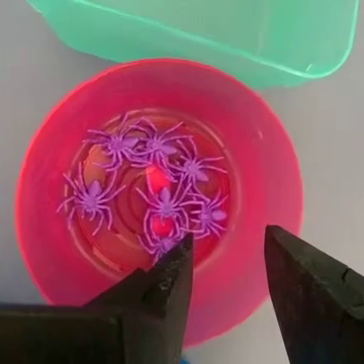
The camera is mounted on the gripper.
depth to the pink bowl at (47,152): 12.7 centimetres
measured depth of the point at (272,139): 14.3 centimetres
camera proximity the point at (170,226) vs the point at (145,298): the point at (145,298)
distance camera to the point at (4,295): 16.0 centimetres
range to the point at (15,36): 15.5 centimetres
range the pink bowl at (47,152) to the point at (247,276): 10.8 centimetres
the point at (54,44) depth value: 16.0 centimetres
